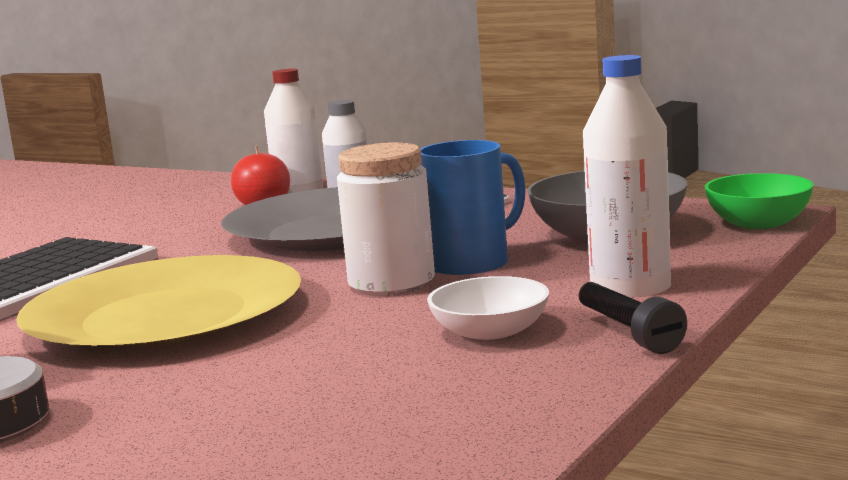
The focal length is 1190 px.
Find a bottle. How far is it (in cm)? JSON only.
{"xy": [627, 185], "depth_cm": 93.3}
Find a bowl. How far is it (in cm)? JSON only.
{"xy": [759, 207], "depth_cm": 108.4}
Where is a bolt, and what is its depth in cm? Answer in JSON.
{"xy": [645, 318], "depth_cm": 82.1}
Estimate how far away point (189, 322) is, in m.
0.976
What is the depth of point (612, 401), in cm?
76.3
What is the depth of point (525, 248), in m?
1.118
